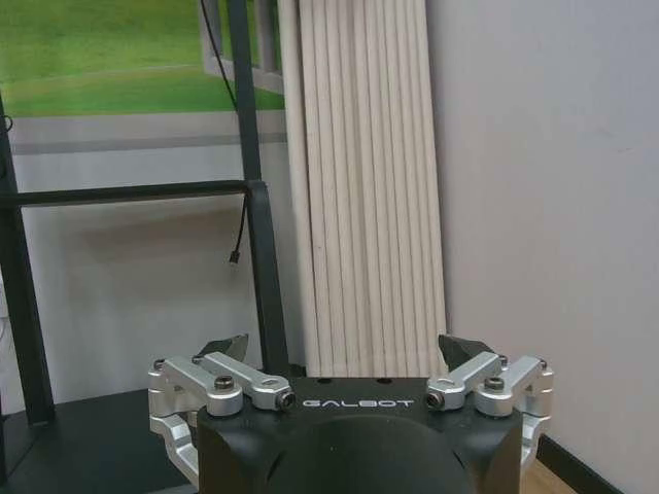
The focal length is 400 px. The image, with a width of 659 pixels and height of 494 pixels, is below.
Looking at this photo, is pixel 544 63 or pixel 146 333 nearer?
pixel 544 63

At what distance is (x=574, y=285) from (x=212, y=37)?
97.6 cm

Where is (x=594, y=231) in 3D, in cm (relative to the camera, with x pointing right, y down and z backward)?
(42.8, -3.1, -63.6)

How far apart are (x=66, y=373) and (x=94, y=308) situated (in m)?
0.180

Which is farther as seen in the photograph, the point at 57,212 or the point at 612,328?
the point at 57,212

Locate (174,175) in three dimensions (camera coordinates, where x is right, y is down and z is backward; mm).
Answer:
(-380, -189, -1016)

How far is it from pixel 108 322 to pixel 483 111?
102.9cm

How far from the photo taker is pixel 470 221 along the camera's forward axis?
3.118ft

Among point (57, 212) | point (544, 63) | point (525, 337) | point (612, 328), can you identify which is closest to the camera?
point (612, 328)

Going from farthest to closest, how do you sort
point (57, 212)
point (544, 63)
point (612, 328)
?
1. point (57, 212)
2. point (544, 63)
3. point (612, 328)

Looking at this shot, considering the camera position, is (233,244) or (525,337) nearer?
(525,337)

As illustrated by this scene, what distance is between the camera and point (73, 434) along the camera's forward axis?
841 millimetres

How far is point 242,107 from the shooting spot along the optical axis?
3.054ft

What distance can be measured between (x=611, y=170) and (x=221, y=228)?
0.841m

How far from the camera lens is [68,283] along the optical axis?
0.995 m

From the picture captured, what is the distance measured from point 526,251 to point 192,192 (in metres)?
0.663

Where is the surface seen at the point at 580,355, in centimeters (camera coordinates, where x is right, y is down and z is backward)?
(43.8, 18.1, -68.8)

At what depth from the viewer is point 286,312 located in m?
1.103

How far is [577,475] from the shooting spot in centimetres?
70.3

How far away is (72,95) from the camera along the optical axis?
947 millimetres

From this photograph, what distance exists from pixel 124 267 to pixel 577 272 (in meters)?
0.996

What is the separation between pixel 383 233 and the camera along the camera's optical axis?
3.291 feet

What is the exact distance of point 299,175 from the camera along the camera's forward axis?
95.4cm
